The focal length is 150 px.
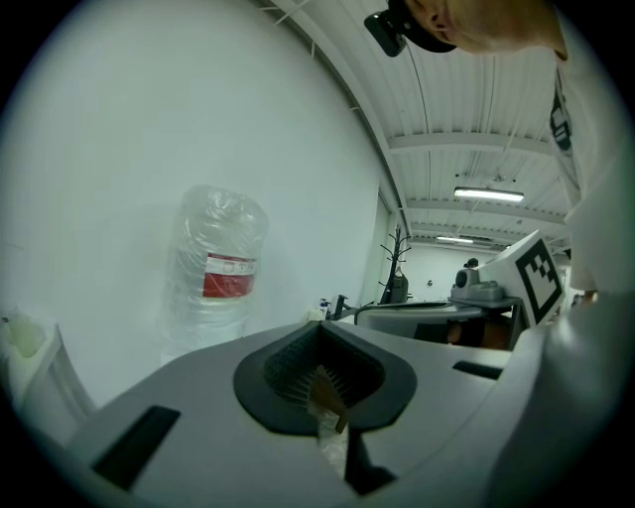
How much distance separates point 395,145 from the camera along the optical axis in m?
1.501

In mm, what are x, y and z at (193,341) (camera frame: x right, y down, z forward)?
(-290, 207, 258)

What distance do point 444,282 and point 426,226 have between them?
1.947 metres

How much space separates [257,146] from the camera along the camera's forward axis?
0.546m

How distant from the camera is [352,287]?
1.543m

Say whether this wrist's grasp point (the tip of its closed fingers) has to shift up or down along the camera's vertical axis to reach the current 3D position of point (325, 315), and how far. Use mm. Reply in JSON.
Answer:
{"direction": "down", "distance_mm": 383}

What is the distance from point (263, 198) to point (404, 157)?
2.261m

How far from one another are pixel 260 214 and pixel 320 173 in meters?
0.679

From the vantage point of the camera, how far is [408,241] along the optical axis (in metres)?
4.675

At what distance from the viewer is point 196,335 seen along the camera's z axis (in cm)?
25.9

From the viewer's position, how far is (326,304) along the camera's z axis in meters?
1.052

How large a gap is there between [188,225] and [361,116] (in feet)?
6.346

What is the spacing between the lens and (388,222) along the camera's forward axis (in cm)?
321.4

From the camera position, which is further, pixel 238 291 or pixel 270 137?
pixel 270 137

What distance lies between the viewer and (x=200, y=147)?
37.5 cm

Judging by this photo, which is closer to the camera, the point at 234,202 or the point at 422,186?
the point at 234,202

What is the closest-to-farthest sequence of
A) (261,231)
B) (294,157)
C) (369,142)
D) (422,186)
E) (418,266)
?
(261,231) → (294,157) → (369,142) → (422,186) → (418,266)

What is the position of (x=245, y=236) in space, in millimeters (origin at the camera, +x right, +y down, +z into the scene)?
(-181, -41, 348)

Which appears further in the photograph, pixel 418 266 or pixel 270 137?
pixel 418 266

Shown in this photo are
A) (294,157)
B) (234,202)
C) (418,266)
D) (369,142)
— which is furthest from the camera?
(418,266)

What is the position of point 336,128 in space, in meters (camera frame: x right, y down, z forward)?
(0.144, -0.988, 0.979)

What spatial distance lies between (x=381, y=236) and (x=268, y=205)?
103.45 inches

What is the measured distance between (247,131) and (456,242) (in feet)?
18.934

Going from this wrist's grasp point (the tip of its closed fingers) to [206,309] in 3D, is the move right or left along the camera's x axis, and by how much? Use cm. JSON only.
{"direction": "left", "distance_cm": 25.4}

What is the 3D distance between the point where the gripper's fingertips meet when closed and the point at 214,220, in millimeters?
318

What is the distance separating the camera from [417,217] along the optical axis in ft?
12.302

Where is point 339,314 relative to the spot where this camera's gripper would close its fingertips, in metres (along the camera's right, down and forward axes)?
(0.170, 0.461, 1.093)
